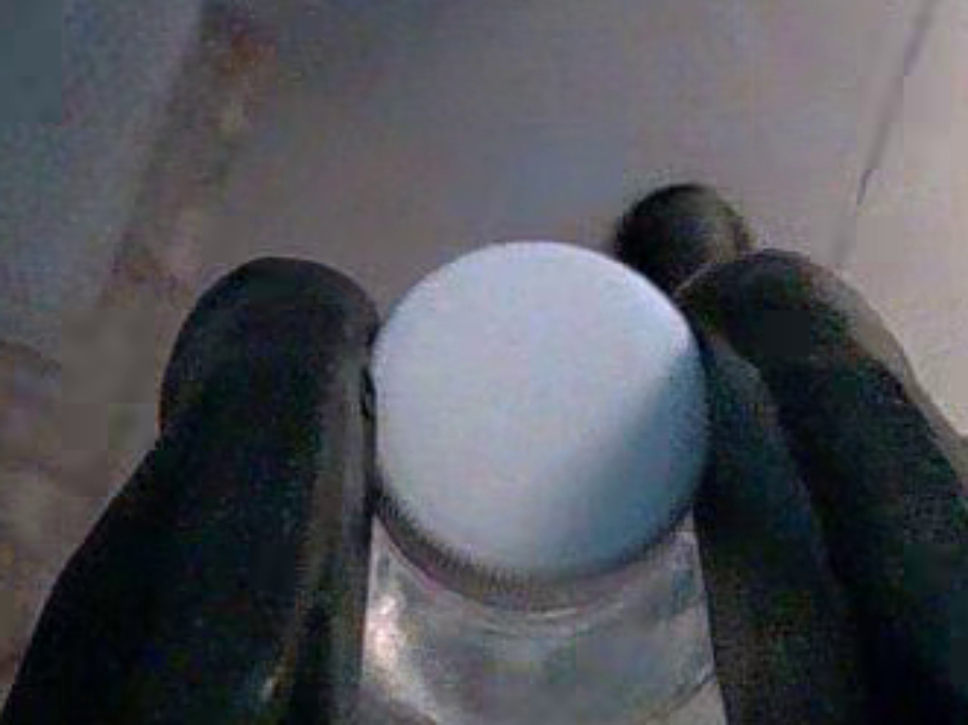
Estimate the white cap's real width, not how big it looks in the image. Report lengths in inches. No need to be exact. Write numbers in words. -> One inch.
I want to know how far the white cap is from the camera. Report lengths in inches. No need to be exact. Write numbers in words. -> Three inches.
